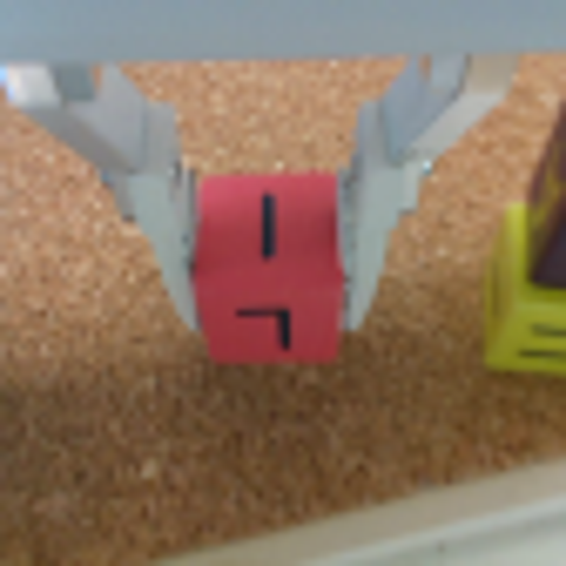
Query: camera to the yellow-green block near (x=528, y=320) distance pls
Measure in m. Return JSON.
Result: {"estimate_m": 0.179}
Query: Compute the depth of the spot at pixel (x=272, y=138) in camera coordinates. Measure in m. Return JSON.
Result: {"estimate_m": 0.256}
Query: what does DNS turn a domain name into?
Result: an IP address
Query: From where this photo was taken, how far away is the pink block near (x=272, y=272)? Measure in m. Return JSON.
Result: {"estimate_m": 0.167}
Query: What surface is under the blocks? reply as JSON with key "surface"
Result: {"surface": "speckled brown, cork-like"}
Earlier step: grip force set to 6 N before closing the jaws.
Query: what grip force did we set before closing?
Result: The grip force was set to 6 N.
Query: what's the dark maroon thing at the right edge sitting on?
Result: the yellow-green block
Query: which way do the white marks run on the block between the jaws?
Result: The marks on that block are black, not white: one is a straight bar and the other is L-shaped.
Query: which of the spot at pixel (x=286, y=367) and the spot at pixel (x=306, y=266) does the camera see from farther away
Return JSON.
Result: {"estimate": "spot at pixel (x=286, y=367)"}
